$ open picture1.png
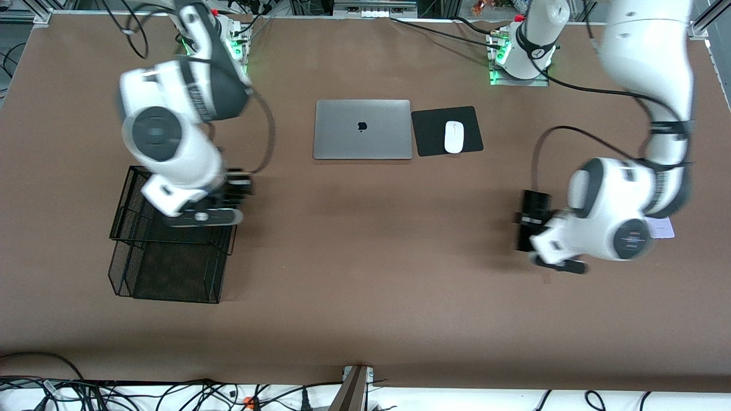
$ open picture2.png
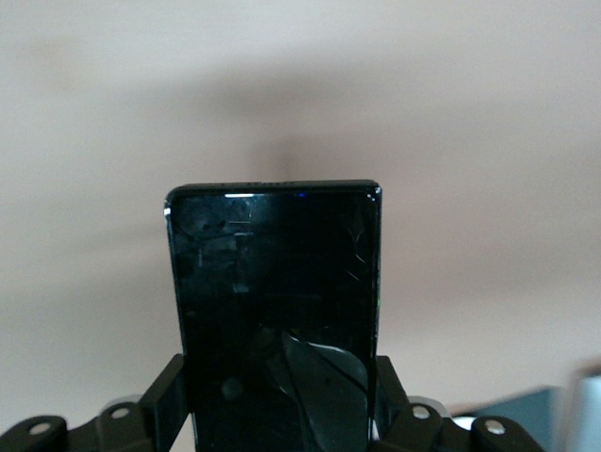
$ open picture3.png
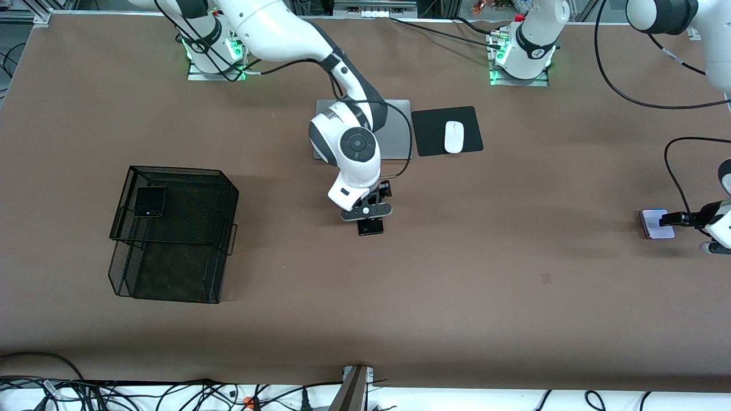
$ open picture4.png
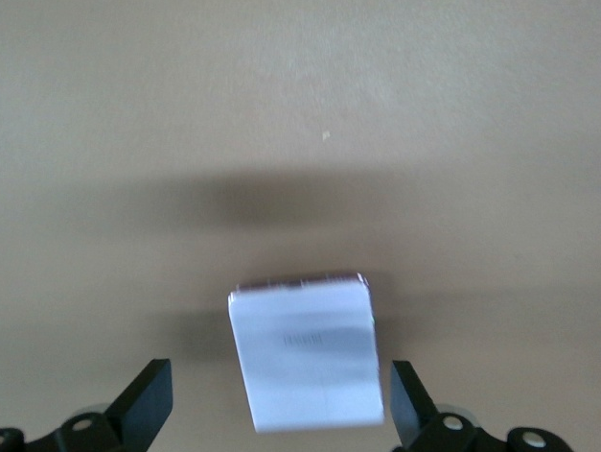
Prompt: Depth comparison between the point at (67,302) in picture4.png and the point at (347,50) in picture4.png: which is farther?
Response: the point at (67,302) in picture4.png

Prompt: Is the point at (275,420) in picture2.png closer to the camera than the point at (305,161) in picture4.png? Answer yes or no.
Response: yes

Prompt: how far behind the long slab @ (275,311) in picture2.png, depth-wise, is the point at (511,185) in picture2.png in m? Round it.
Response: 0.15 m

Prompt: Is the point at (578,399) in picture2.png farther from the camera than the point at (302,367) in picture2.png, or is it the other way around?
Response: the point at (578,399) in picture2.png

